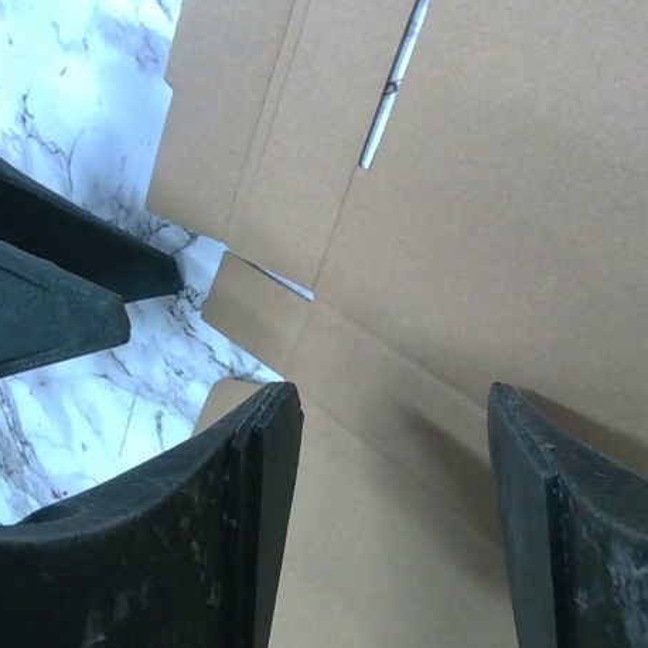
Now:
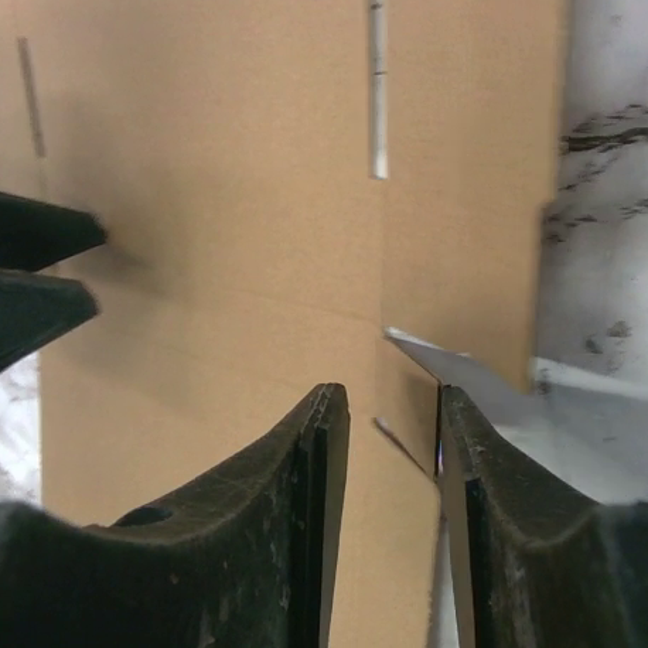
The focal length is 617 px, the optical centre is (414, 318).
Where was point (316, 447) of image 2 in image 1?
on the gripper
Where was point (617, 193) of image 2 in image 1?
out of view
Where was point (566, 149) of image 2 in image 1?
out of view
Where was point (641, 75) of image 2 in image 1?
out of view
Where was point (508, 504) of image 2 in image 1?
on the gripper
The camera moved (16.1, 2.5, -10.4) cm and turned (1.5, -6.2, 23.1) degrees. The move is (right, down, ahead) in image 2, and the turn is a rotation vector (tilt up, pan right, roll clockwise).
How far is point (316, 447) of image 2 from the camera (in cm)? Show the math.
Match in image 1: it moves with the camera, so can't triangulate
Depth by eye ≈ 10.3 cm
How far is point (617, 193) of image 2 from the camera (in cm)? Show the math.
Match in image 1: out of view, so can't triangulate
Depth by eye ≈ 13.0 cm
